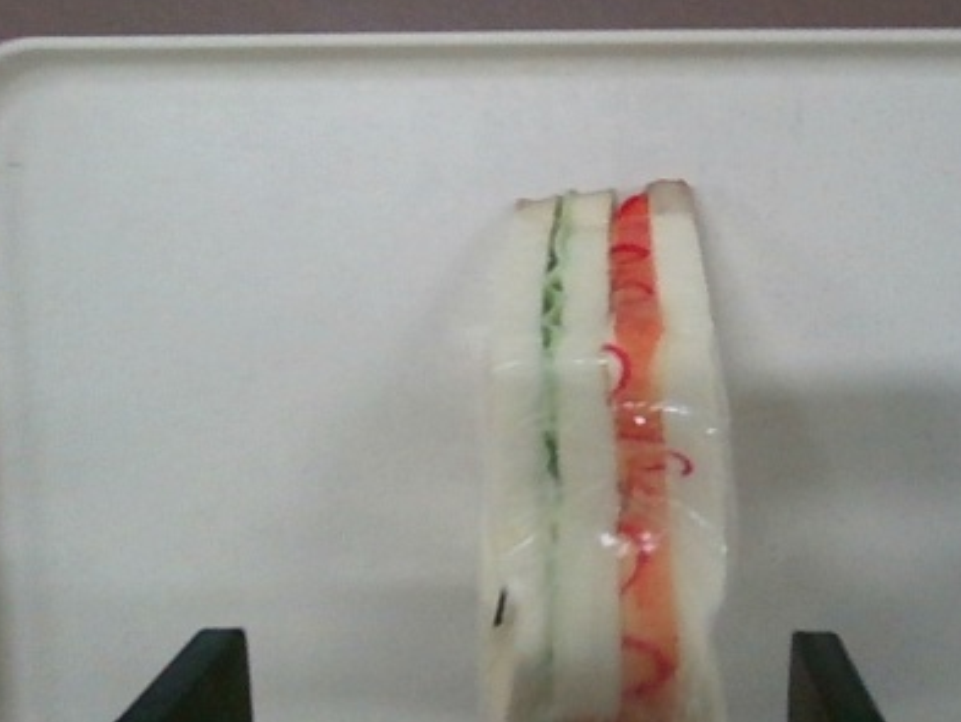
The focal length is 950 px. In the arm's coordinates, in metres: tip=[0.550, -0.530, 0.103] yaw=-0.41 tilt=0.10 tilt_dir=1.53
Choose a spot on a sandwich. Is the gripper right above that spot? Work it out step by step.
Sandwich: pixel (605, 502)
Going straight down, the gripper lands at: (534, 622)
Offset right in the picture: about 0.014 m
Offset up in the picture: about 0.019 m
Picture right, in the arm's axes = (cos(yaw), sin(yaw)) = (cos(-0.41), sin(-0.41)) = (0.917, -0.399)
Picture up, in the arm's axes = (-sin(yaw), cos(yaw)) = (0.399, 0.917)
Move = offset right * picture right + offset up * picture up = 0.014 * (0.917, -0.399) + 0.019 * (0.399, 0.917) = (0.020, 0.012) m
Goal = tip + move = (0.550, -0.530) + (0.020, 0.012) = (0.570, -0.518) m
Distance to move = sqrt(0.020^2 + 0.012^2) = 0.023 m
Lined up (within 0.02 m)? 0.023 >= 0.02, so no
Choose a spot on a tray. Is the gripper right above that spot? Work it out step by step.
Tray: pixel (177, 282)
Going straight down, the gripper lands at: (534, 622)
Offset right in the picture: about -0.106 m
Offset up in the picture: about 0.062 m
Picture right, in the arm's axes = (cos(yaw), sin(yaw)) = (cos(-0.41), sin(-0.41)) = (0.917, -0.399)
Picture up, in the arm's axes = (-sin(yaw), cos(yaw)) = (0.399, 0.917)
Move = offset right * picture right + offset up * picture up = -0.106 * (0.917, -0.399) + 0.062 * (0.399, 0.917) = (-0.072, 0.099) m
Goal = tip + move = (0.550, -0.530) + (-0.072, 0.099) = (0.478, -0.431) m
Distance to move = sqrt((-0.072)^2 + 0.099^2) = 0.122 m
Lined up (within 0.02 m)? 0.122 >= 0.02, so no
